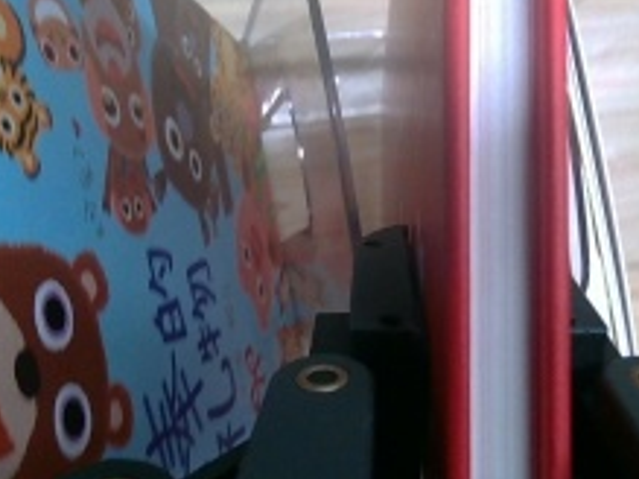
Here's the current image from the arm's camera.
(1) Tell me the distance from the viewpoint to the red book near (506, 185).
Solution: I'd estimate 0.067 meters.
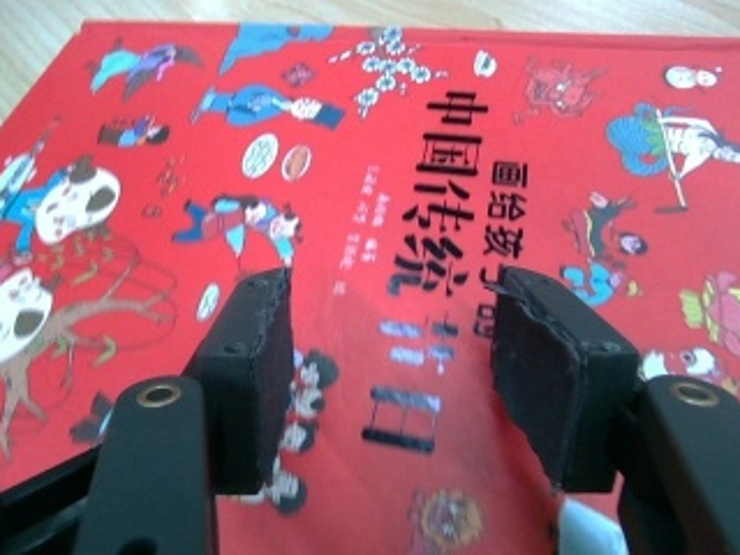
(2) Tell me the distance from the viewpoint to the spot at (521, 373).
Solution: I'd estimate 0.082 meters.
